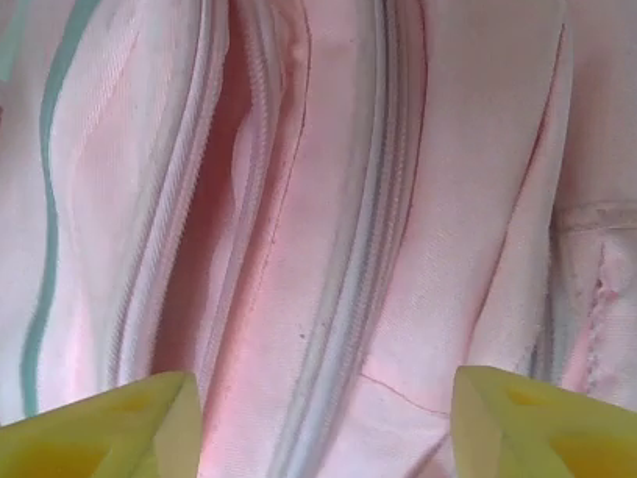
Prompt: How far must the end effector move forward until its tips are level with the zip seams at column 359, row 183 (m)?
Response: 0.054

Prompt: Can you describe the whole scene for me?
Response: This is a close view of pale pink fabric with long zippers curving down it, one of them open. A green stripe runs down the left side, and there are stitched seams on the right. Two yellow gripper fingers reach in from the bottom corners.

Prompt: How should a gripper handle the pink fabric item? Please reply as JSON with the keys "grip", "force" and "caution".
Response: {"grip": "pinch a thick fold of the fabric between the fingers", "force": "gentle but firm", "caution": "avoid snagging the zipper teeth or pulling on the open zipper"}

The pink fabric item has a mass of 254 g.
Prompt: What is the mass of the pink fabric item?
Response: The pink fabric item has a mass of 254 g.

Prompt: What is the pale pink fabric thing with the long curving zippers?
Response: It looks like a soft pink fabric bag, such as a backpack or pouch.

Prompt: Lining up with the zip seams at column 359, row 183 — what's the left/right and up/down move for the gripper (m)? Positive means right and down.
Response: [+0.008, -0.009]

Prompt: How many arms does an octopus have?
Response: An octopus has eight arms.

